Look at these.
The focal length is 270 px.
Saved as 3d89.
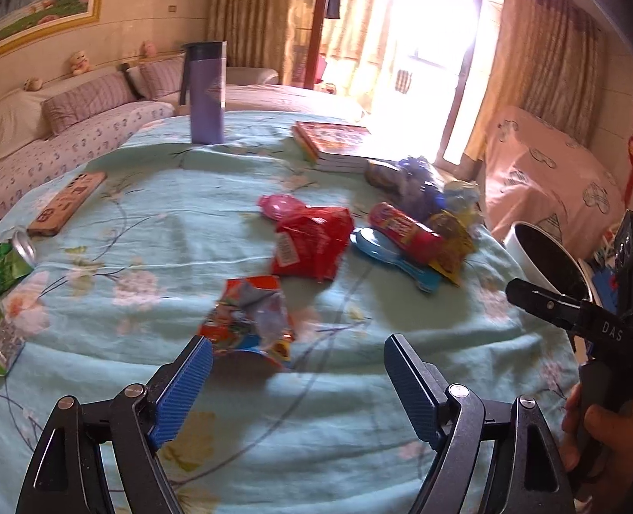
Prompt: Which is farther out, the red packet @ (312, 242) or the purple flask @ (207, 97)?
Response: purple flask

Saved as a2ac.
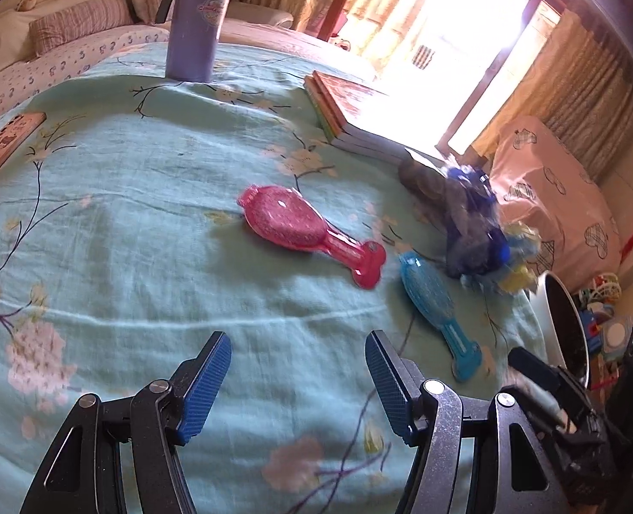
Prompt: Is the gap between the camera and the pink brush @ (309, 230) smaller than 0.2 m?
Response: Yes

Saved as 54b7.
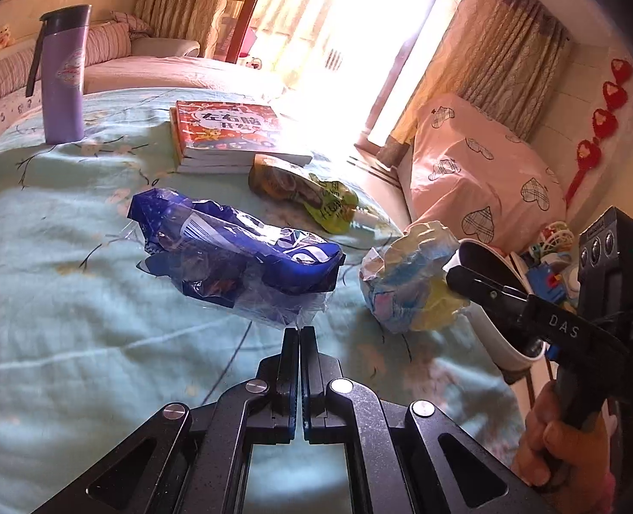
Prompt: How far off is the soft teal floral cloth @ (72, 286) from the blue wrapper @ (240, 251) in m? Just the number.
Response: 0.140

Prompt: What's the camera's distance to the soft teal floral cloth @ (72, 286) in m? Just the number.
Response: 0.123

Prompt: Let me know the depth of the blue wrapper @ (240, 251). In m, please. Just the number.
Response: 0.097

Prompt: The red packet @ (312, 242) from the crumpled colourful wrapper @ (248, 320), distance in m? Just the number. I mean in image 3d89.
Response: 0.086

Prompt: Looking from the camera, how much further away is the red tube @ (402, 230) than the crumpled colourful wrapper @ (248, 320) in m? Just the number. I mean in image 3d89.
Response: 0.101

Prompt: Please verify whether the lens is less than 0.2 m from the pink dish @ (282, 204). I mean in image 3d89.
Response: No

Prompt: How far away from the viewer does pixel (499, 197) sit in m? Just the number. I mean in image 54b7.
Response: 1.081

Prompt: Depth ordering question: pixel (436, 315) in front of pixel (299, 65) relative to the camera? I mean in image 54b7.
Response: Yes

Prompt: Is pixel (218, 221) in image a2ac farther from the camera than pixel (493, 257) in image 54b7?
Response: No

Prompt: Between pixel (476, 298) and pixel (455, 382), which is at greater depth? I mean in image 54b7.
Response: pixel (455, 382)

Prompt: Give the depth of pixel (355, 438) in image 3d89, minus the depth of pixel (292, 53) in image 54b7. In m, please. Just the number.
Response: -2.536

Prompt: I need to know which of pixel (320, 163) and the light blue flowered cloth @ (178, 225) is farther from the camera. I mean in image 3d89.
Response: pixel (320, 163)

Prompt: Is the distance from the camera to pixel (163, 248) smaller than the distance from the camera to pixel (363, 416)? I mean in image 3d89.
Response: No

